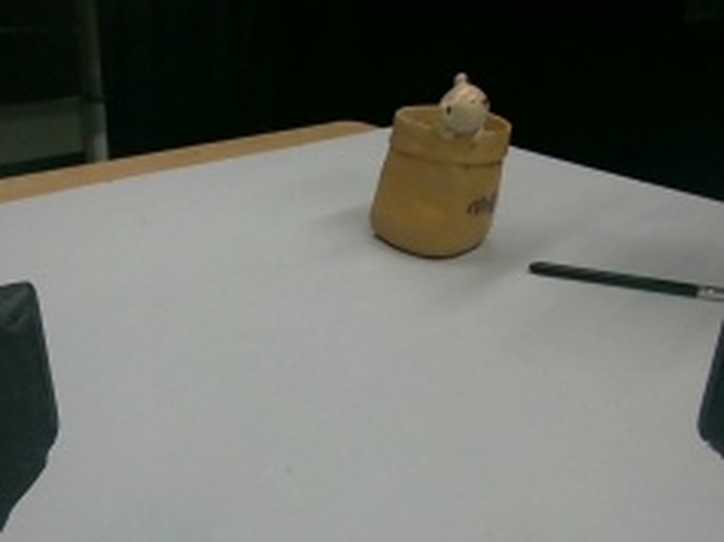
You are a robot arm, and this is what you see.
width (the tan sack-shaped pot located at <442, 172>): 3 inches
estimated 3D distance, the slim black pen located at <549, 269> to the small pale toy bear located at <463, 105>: 5 inches
